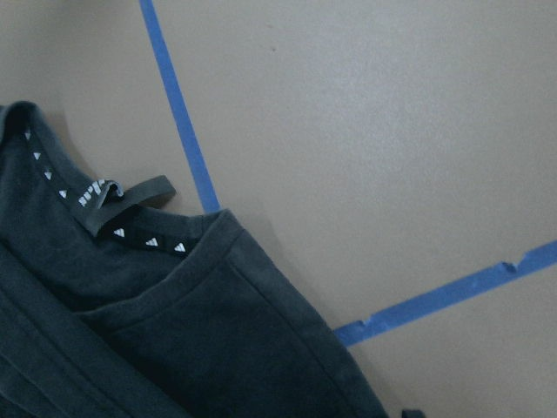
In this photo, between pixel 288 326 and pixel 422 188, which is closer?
pixel 288 326

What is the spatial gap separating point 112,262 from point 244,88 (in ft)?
0.442

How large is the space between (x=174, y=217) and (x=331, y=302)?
9.8 cm

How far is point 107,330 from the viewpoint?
0.683 feet

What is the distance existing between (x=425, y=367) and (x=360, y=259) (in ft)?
0.186

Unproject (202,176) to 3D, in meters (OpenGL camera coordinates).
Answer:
(-0.047, 0.019, -0.244)

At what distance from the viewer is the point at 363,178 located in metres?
0.223

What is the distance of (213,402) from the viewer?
187mm

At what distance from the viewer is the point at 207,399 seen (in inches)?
7.42

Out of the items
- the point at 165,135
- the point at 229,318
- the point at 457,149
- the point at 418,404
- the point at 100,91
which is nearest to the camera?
the point at 418,404

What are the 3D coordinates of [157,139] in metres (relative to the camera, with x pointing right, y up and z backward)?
(-0.079, 0.044, -0.260)

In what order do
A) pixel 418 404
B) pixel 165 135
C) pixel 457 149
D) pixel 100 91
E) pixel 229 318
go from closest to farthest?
pixel 418 404
pixel 229 318
pixel 457 149
pixel 165 135
pixel 100 91

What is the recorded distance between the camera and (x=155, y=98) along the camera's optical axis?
274mm

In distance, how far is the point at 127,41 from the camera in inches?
11.79

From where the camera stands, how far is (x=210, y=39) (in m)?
0.284

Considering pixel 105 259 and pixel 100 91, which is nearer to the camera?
pixel 105 259

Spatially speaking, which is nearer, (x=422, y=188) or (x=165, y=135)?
(x=422, y=188)

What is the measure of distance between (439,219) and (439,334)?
0.057 meters

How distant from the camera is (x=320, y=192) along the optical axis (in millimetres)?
224

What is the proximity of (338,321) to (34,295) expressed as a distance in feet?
0.526

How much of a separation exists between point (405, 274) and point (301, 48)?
16.1 centimetres

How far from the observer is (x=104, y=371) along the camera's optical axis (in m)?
0.199

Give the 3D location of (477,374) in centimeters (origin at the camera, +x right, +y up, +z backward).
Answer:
(8.8, -7.4, -17.8)
